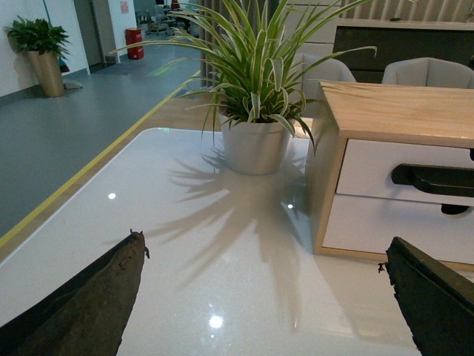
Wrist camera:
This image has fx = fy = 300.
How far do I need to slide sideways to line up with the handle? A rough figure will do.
Maybe 23 cm to the right.
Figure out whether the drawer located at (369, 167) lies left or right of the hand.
The answer is right.
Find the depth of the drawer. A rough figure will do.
It's 37 cm away.
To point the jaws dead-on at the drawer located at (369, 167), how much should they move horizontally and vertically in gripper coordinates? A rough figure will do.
Shift 16 cm to the right and 10 cm down.
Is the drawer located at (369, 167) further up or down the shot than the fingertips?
In the shot, the drawer located at (369, 167) appears further up.
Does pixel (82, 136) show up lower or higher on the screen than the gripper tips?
In the 2D image, pixel (82, 136) appears higher than the gripper tips.
